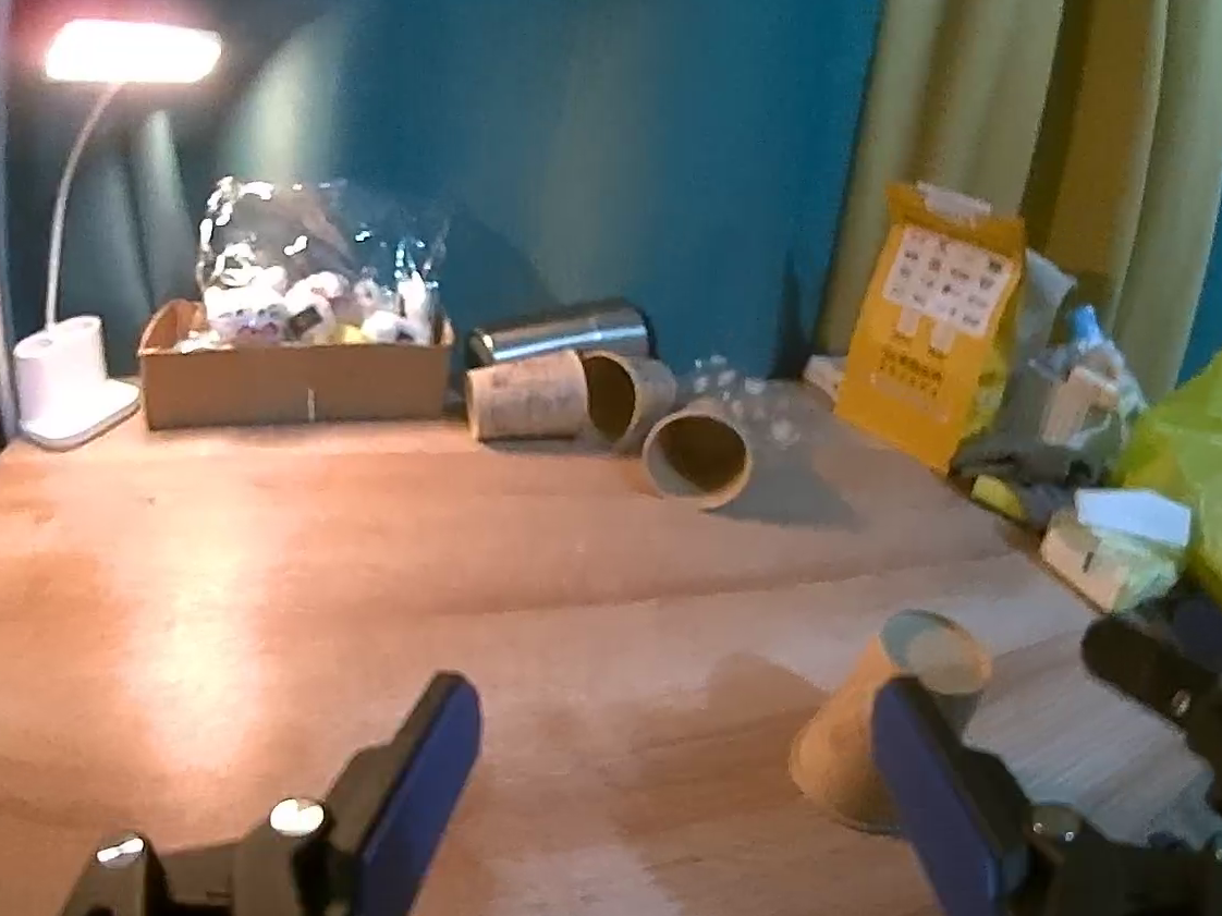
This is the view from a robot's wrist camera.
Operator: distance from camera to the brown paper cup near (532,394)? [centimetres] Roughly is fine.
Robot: Depth: 51 cm.
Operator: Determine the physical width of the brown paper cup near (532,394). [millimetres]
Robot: Approximately 62 mm.
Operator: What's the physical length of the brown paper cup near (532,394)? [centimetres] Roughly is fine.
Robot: Roughly 9 cm at its longest.
